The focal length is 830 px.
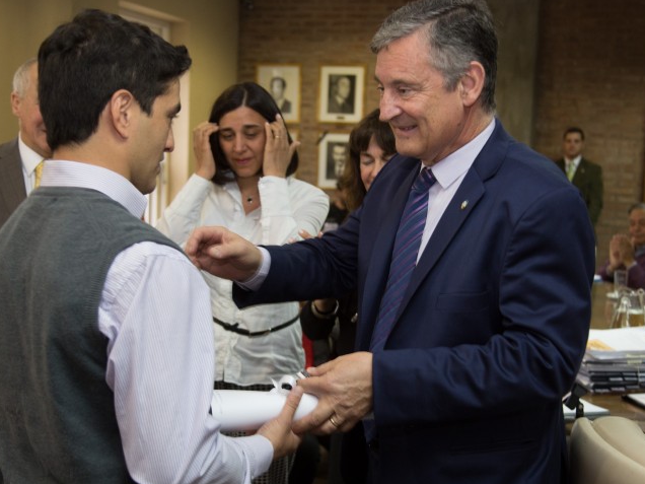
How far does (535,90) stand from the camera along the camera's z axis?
9.69 metres

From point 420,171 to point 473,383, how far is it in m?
0.50

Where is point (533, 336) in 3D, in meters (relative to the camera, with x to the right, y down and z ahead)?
(0.37, 0.17, 1.45)

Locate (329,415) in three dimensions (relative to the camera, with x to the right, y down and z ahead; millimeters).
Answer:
(12, 312, 1479)

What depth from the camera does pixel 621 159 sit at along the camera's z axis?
31.5 feet

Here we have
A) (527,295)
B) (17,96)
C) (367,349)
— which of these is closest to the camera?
(527,295)

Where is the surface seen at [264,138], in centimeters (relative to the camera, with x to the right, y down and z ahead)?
(-21, -37, 295)

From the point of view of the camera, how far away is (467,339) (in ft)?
5.02

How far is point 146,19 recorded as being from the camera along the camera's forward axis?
857 cm

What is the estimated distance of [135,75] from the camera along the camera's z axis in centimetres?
124

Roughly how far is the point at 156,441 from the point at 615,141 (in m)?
9.32

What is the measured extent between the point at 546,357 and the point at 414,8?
2.32 feet

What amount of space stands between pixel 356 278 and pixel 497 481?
659 millimetres

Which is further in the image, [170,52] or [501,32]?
[501,32]

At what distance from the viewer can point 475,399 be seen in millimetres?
1447

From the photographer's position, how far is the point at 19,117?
8.14 feet

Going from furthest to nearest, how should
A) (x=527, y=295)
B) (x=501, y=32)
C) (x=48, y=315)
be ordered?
(x=501, y=32), (x=527, y=295), (x=48, y=315)

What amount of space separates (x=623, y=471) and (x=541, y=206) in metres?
0.49

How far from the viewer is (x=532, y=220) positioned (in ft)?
4.80

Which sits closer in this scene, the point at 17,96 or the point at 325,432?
the point at 325,432

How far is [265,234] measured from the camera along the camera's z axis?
2757 millimetres

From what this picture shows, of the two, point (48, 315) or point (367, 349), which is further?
point (367, 349)

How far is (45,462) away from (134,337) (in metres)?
0.27
